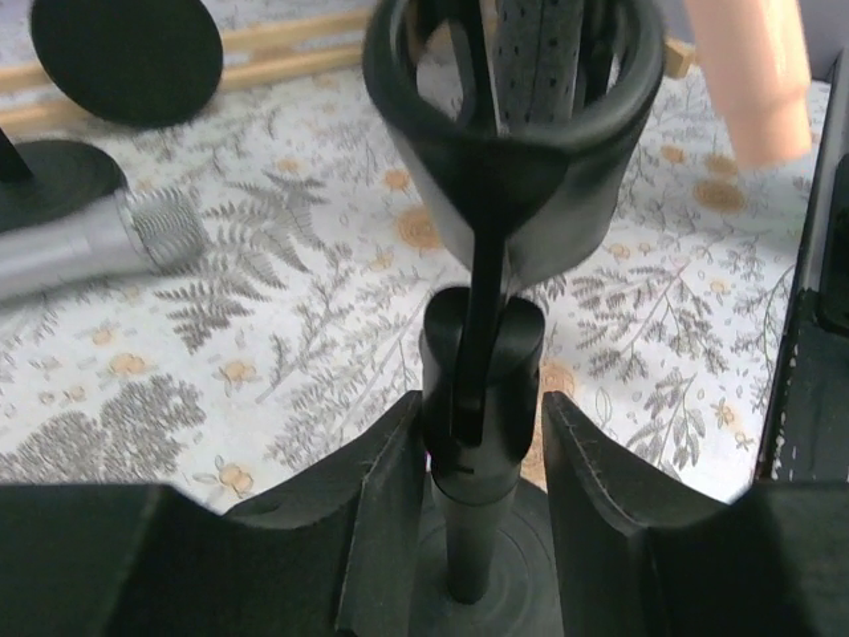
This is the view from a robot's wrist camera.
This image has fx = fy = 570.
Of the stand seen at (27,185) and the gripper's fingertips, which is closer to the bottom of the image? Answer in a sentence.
The gripper's fingertips are nearer the bottom of the image than the stand seen at (27,185).
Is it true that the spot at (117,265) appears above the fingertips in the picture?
Yes.
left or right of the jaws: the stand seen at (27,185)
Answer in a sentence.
To reach the stand seen at (27,185), the hand has to go left.
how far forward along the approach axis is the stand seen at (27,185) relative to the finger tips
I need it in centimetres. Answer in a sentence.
The stand seen at (27,185) lies ahead of the gripper tips, along the gripper axis, by 21.3 centimetres.
